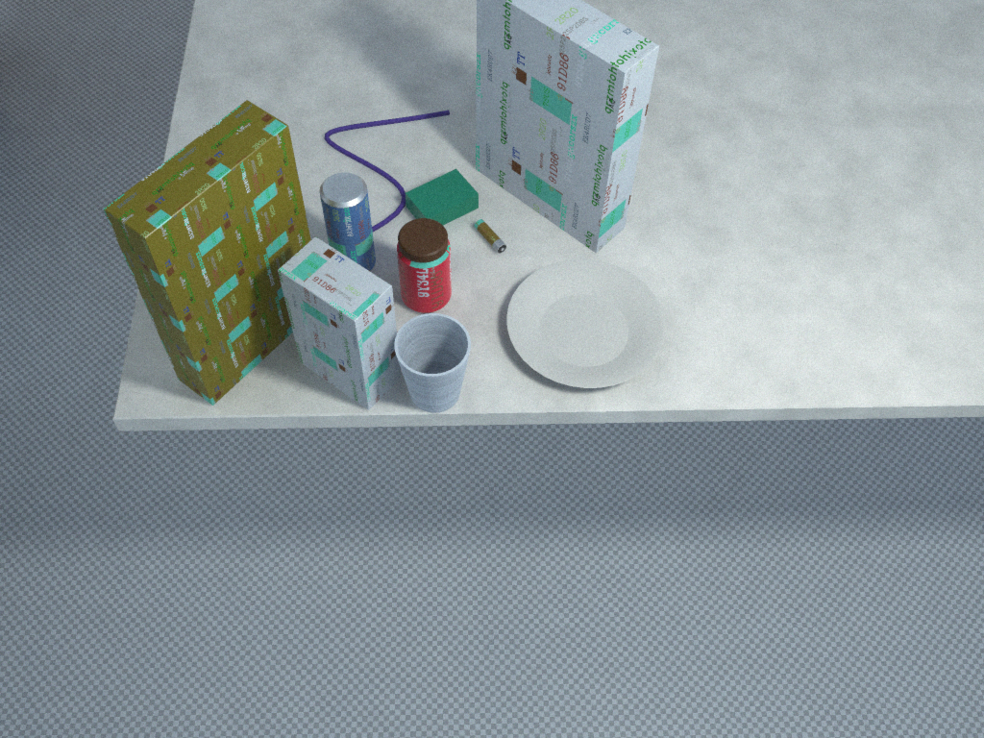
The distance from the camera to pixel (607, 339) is 1.21m.
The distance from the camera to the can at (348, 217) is 1.16m.
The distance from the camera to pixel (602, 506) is 2.01m.
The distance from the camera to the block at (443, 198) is 1.29m.
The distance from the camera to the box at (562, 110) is 1.15m.
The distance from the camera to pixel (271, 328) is 1.17m.
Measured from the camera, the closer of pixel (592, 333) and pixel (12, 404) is pixel (592, 333).
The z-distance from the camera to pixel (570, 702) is 1.81m.
